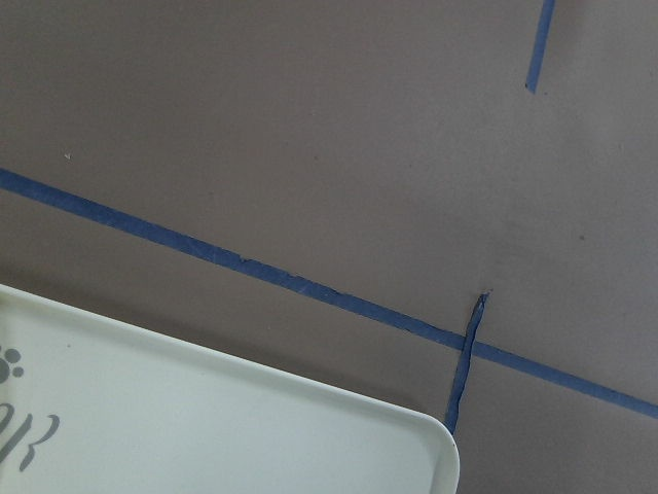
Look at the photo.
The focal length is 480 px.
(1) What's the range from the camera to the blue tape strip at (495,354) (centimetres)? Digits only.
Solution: 33.7
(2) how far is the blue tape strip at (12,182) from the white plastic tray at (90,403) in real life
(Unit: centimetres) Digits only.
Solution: 12.4
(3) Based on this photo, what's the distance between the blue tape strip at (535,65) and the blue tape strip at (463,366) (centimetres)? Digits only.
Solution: 24.2
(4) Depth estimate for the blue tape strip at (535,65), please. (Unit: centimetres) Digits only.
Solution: 37.8
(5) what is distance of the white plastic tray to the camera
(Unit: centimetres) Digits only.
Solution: 25.0
